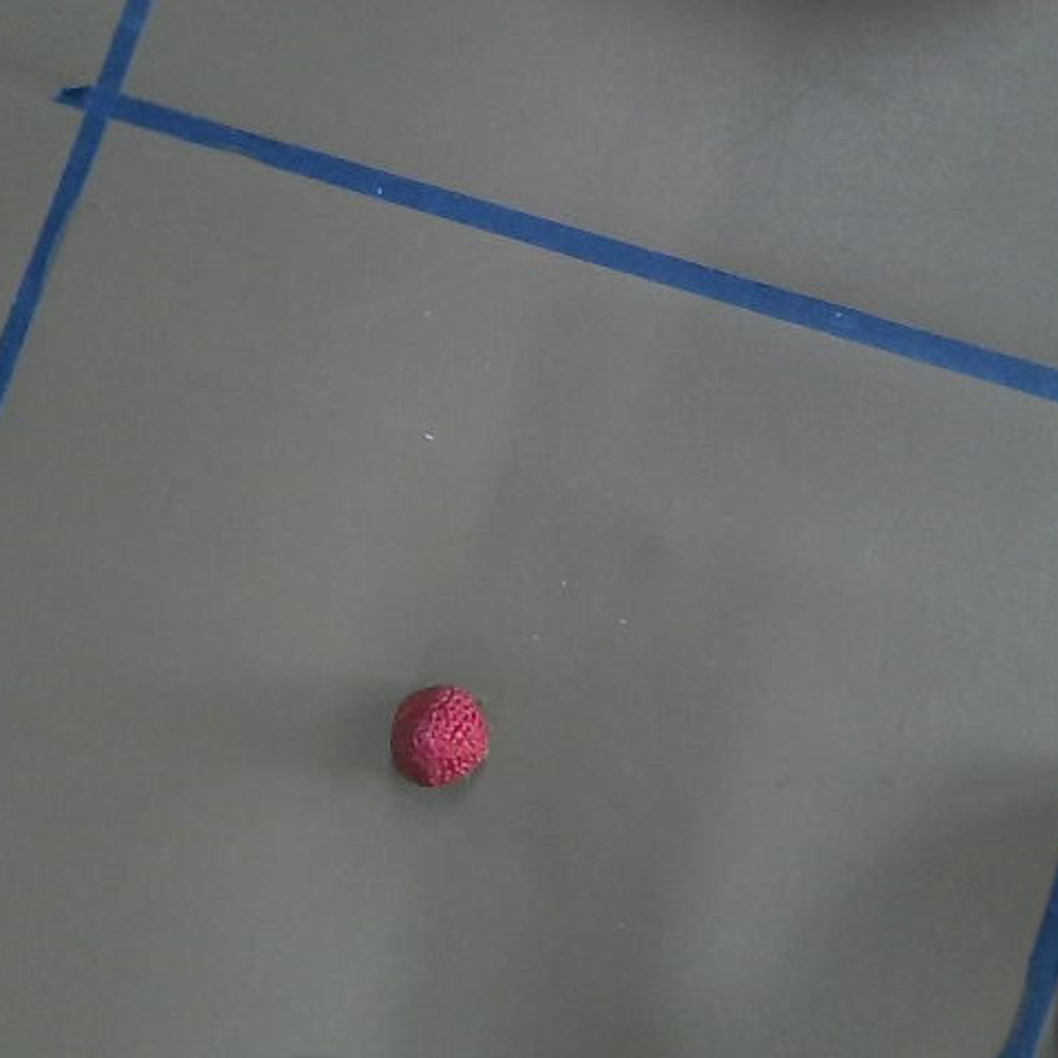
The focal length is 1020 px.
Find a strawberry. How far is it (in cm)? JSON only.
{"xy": [439, 726], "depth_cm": 31.6}
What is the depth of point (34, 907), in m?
0.352
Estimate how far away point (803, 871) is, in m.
0.326
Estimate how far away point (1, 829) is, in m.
0.356
